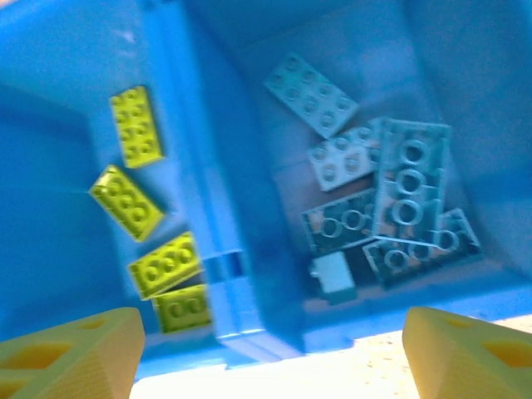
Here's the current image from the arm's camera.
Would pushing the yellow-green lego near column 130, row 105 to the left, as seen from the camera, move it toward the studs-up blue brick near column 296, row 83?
No.
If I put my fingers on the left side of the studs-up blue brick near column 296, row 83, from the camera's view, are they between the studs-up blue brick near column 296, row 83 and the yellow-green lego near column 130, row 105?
Yes.
